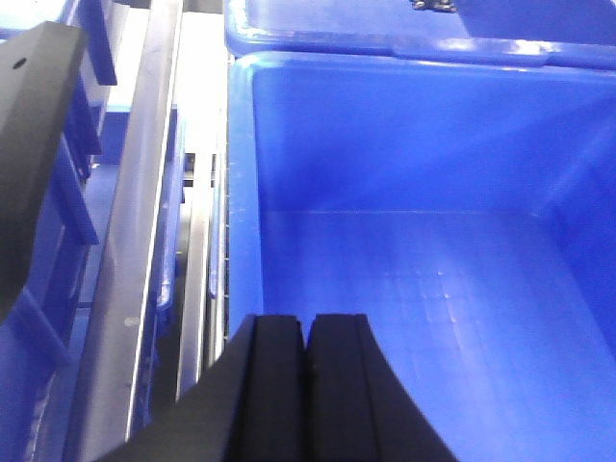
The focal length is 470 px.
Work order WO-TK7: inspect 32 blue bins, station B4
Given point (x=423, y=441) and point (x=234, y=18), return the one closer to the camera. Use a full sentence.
Between point (x=423, y=441) and point (x=234, y=18), the one that comes first in depth is point (x=423, y=441).
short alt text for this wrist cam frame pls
Gripper over an empty blue bin
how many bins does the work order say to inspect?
The work order says to inspect 32 blue bins.
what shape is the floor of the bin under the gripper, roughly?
It looks roughly rectangular, though the camera angle makes its right side slant.
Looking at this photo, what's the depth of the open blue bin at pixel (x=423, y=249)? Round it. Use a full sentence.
The camera depth at the open blue bin at pixel (x=423, y=249) is 18 in.
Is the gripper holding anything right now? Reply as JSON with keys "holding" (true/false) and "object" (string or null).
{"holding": false, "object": null}
